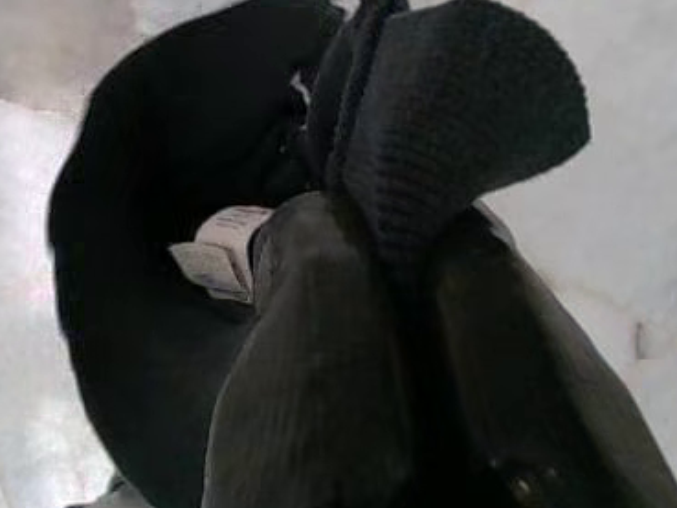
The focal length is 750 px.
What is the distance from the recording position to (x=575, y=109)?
81 millimetres

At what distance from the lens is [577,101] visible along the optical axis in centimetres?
8.1

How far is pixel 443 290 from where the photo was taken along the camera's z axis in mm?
67

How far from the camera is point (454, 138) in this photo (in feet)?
0.237

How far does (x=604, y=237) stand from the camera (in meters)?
0.668

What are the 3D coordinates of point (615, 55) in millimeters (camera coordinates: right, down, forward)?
(241, -175, 659)

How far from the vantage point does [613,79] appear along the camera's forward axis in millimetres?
660

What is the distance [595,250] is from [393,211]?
0.635 m

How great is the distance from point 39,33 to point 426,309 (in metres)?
0.640

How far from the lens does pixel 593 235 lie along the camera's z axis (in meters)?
0.667

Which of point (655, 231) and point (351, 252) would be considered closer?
point (351, 252)

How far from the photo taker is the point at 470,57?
0.232ft

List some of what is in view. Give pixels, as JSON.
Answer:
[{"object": "black knitted garment", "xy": [167, 235]}, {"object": "small white label", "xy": [221, 259]}]

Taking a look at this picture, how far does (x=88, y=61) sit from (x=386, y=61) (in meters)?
0.605

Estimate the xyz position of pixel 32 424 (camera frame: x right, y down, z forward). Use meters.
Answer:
(-0.263, 0.146, 0.624)
